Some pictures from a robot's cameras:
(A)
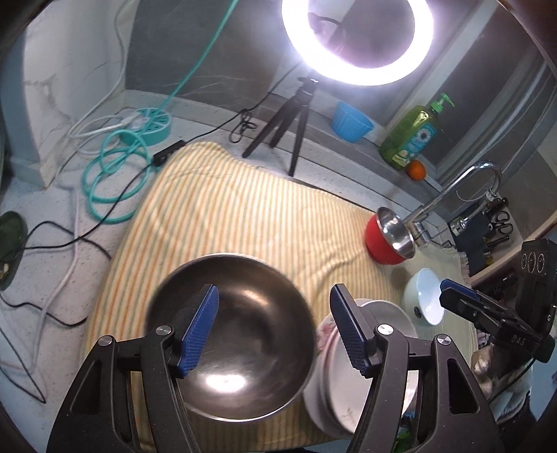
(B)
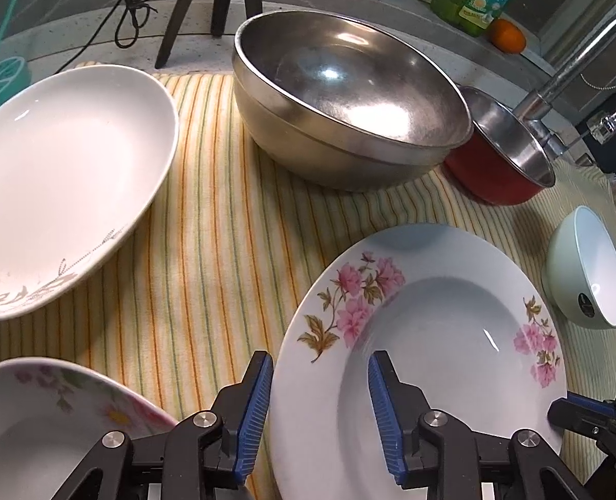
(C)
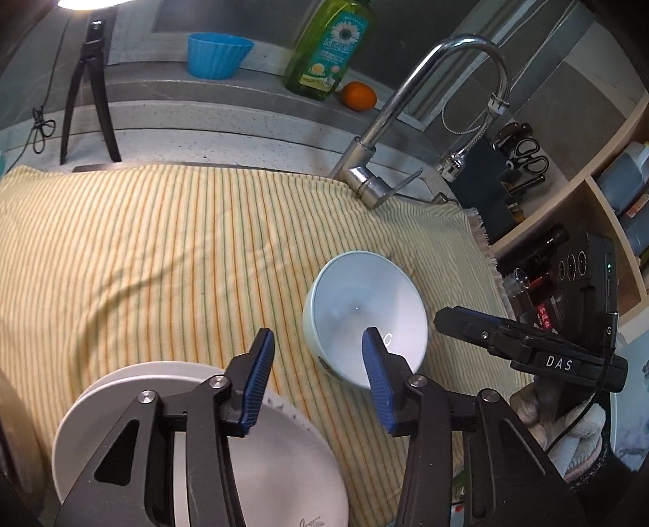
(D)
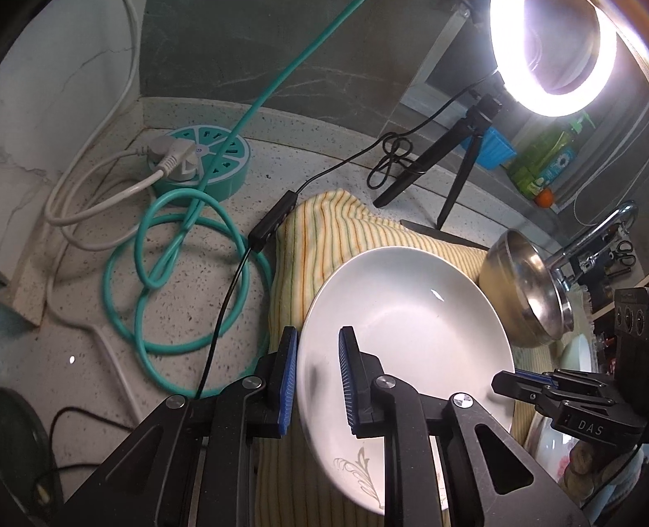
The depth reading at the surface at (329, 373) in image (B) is 12.4 centimetres.
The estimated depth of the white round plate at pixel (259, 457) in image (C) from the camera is 12.6 centimetres.
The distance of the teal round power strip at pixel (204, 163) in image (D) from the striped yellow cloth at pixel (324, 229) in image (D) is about 14.1 centimetres.
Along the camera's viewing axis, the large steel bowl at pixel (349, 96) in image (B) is 20.0 centimetres out.
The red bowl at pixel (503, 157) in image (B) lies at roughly 17.8 centimetres from the camera.
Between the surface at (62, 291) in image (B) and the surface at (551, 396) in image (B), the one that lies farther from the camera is the surface at (551, 396) in image (B).
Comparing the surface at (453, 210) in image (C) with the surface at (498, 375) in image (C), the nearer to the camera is the surface at (498, 375) in image (C).
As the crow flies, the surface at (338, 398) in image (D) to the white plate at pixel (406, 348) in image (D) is 6.7 centimetres.
